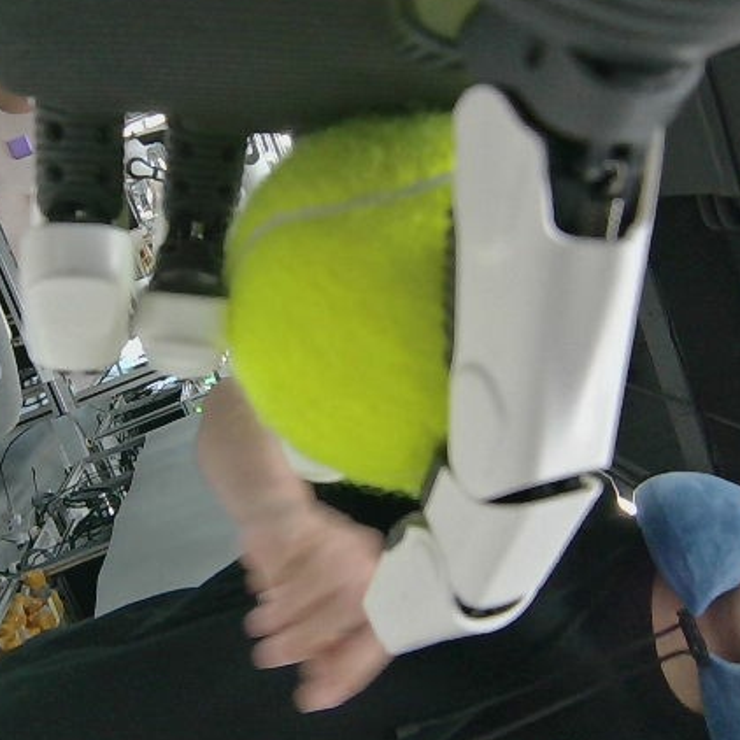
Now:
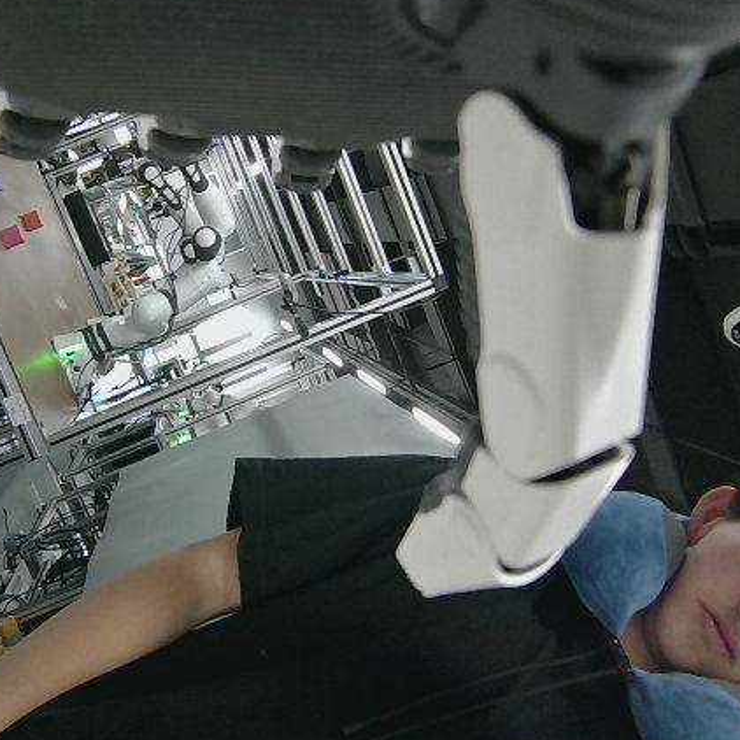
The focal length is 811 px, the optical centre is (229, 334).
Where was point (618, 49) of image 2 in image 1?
on the gripper
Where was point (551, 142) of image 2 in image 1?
on the gripper
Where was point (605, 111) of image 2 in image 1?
on the gripper
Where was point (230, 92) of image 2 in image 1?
on the gripper
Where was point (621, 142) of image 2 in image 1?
on the gripper
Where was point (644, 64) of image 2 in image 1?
on the gripper
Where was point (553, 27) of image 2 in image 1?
on the gripper
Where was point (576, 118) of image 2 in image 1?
on the gripper
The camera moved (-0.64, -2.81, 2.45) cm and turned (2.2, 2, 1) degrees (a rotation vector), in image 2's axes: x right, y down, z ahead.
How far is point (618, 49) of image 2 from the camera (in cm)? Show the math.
Same point in image 1: it moves with the camera, so can't triangulate
Depth ≈ 7.0 cm
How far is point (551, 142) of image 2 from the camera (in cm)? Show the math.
Same point in image 1: it moves with the camera, so can't triangulate
Depth ≈ 8.4 cm
